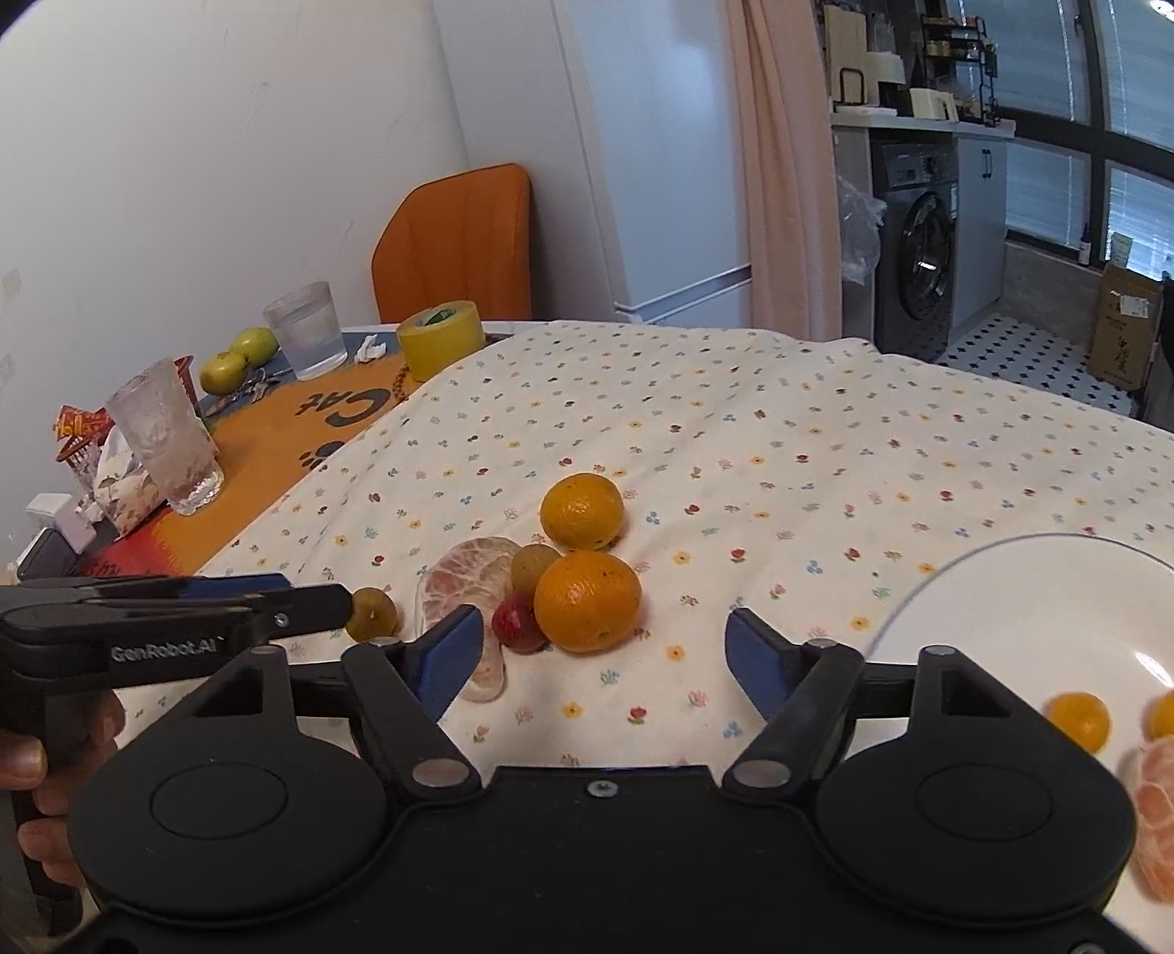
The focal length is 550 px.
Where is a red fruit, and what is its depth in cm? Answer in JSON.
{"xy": [518, 622], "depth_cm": 21.5}
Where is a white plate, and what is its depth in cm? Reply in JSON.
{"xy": [1028, 595], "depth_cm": 16.1}
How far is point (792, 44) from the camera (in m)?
0.774
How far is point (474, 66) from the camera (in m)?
0.889
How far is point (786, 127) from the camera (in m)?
0.874
